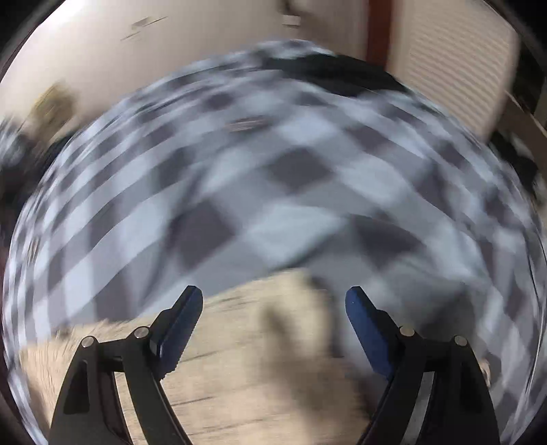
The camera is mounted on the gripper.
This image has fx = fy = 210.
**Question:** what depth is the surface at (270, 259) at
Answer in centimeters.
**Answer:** ~20.2 cm

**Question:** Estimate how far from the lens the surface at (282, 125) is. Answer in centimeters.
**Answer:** ~29.2 cm

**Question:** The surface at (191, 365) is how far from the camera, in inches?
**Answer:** ~5.8 in

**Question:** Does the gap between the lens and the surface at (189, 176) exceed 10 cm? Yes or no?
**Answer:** yes

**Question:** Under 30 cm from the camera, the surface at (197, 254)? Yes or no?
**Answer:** yes

